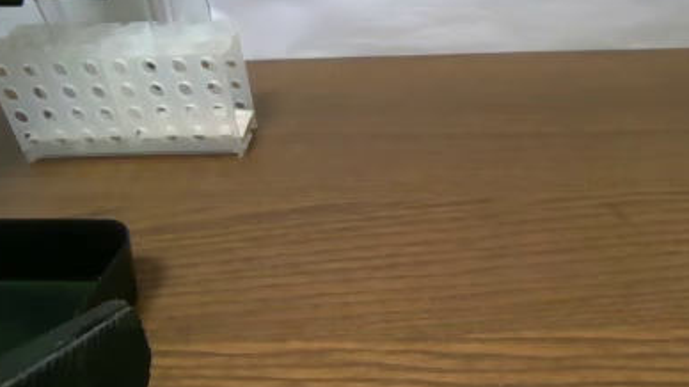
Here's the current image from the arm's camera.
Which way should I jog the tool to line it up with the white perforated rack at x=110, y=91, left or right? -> left
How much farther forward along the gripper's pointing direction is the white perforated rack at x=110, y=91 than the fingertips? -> roughly 31.0 cm
